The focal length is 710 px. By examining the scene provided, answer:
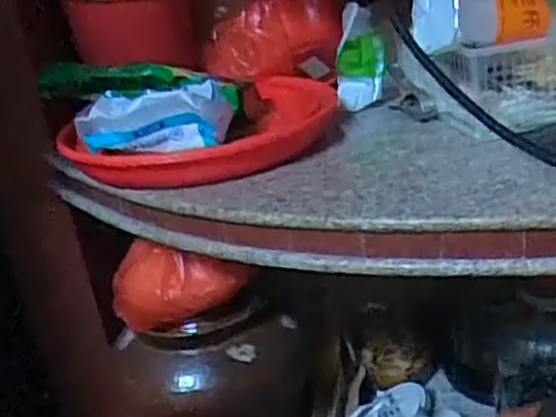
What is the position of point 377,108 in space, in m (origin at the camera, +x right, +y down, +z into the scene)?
(0.143, -0.144, 1.009)

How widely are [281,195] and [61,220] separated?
0.356 meters

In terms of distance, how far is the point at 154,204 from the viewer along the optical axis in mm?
808

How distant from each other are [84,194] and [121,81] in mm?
152

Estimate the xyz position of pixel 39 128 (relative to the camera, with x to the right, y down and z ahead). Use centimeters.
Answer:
(-28.3, -9.6, 87.2)

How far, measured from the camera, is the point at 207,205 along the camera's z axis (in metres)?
0.753

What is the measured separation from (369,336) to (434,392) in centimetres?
17.5

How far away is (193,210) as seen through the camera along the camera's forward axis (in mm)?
767

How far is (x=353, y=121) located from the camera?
0.977 metres

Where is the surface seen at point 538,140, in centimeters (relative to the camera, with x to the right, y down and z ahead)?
(31.3, -8.2, 82.9)

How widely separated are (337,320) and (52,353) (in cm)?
40.9

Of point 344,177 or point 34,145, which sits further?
point 34,145

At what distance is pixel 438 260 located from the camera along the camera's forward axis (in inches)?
26.46

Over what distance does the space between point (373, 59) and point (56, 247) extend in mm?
501

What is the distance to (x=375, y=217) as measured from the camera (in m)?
0.677

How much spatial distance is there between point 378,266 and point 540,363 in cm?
43.1

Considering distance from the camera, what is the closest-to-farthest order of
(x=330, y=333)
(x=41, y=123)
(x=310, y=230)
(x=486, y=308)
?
(x=310, y=230) < (x=41, y=123) < (x=486, y=308) < (x=330, y=333)

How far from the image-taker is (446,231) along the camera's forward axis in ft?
2.139

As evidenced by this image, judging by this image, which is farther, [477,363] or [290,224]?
[477,363]

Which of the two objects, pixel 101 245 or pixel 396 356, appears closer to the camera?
pixel 101 245

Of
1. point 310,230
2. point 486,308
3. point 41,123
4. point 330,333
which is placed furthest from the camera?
point 330,333

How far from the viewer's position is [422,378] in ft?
3.965

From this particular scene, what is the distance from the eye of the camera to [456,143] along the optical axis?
0.834 m
